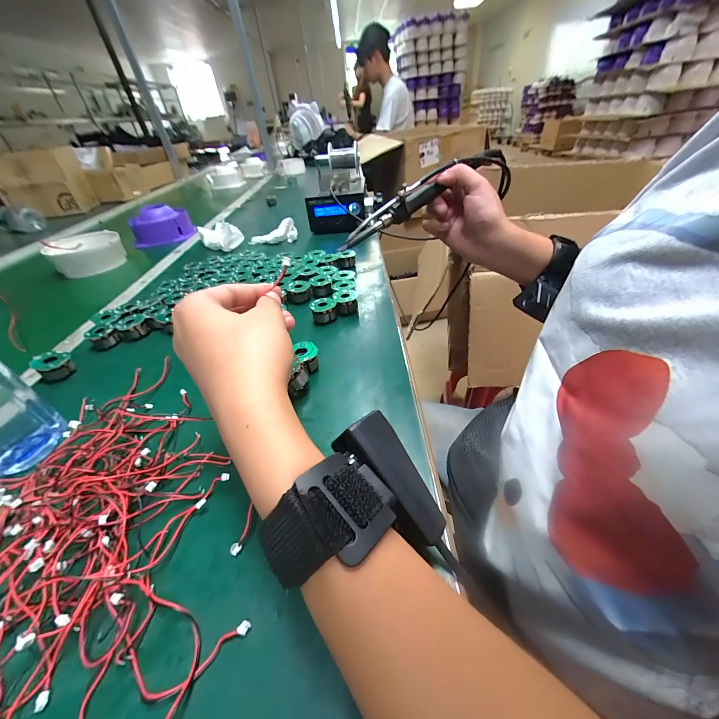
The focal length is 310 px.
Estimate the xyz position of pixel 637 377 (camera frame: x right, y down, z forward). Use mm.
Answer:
(138, 9, 152)

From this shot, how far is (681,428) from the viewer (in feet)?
0.407

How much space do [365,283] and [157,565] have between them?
0.373 m

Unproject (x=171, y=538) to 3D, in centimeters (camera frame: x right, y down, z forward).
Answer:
(-11.7, 11.1, 19.0)

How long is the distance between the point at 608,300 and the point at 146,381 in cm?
40.0

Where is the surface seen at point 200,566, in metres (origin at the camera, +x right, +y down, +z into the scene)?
(-0.093, 0.120, 0.178)

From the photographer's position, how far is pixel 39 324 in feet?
2.444

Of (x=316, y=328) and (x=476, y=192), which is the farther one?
(x=316, y=328)

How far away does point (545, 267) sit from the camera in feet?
1.053

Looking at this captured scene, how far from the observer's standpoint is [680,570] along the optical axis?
0.395 ft

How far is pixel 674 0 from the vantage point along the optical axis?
160.4 cm

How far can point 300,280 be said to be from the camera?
1.407 feet

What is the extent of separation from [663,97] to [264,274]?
8.699 feet

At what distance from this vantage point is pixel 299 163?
1515 millimetres

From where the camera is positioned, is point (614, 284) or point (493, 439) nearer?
point (614, 284)

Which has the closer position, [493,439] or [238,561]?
[238,561]

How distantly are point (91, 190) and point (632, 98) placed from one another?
2.932m

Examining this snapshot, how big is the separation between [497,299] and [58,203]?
1.445m

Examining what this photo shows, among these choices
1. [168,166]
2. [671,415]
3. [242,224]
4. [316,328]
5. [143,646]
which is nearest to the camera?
[671,415]

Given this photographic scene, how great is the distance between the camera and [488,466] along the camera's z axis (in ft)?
1.020

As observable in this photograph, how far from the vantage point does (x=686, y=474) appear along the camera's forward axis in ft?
0.386

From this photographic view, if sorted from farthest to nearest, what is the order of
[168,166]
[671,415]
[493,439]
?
[168,166], [493,439], [671,415]

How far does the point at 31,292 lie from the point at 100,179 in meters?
0.688
